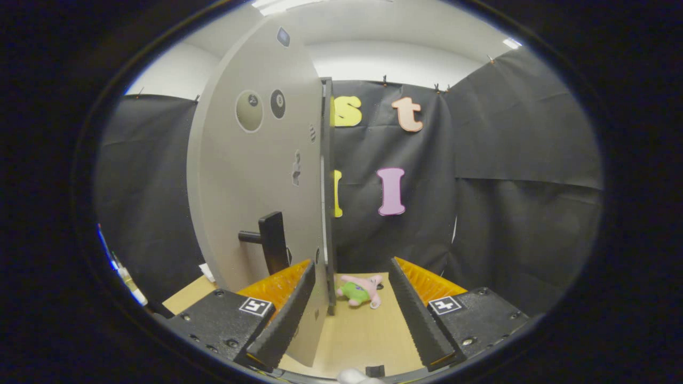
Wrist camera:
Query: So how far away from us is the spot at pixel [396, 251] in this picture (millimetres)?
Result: 964 mm
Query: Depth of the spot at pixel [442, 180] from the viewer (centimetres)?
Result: 90.4 cm
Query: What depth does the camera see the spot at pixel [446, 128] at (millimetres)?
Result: 867 mm
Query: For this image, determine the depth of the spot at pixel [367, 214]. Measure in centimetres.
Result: 95.7 cm
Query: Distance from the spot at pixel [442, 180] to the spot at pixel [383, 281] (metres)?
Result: 0.732 m
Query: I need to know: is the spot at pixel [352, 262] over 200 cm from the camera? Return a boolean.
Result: False
